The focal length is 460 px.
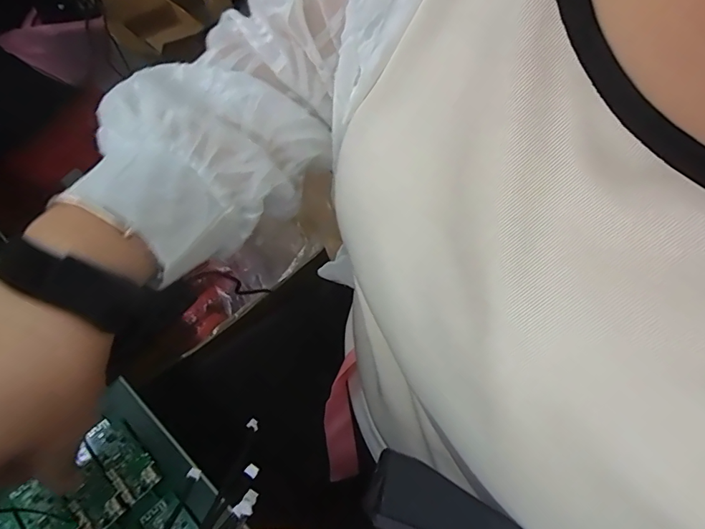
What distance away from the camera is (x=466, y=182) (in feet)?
0.583

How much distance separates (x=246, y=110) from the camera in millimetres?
272

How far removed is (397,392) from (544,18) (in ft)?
0.703

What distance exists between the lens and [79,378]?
205 mm

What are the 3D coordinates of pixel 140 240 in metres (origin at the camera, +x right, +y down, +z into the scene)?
(-0.103, -0.012, 0.221)

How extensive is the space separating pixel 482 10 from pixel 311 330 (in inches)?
17.20

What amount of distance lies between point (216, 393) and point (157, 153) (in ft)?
1.108

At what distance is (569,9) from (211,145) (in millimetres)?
179

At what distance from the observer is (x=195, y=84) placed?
10.61 inches

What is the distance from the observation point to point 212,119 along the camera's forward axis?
258 millimetres

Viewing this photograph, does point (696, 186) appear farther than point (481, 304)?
No

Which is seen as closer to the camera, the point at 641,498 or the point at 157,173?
the point at 641,498

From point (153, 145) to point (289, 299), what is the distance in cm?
35.6

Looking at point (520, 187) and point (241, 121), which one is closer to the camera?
point (520, 187)

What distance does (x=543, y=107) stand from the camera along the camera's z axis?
157 mm

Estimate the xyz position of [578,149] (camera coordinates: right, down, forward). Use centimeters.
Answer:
(7.3, -3.7, 14.9)

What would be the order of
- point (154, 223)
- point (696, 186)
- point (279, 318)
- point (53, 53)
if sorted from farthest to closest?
point (53, 53) → point (279, 318) → point (154, 223) → point (696, 186)

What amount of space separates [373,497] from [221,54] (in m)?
0.260

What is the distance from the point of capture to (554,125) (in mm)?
154

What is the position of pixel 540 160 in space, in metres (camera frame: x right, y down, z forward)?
(0.065, -0.036, 0.157)

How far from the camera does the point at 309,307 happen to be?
0.561m

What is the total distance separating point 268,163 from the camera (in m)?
0.270

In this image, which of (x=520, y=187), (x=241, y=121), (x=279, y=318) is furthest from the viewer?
(x=279, y=318)
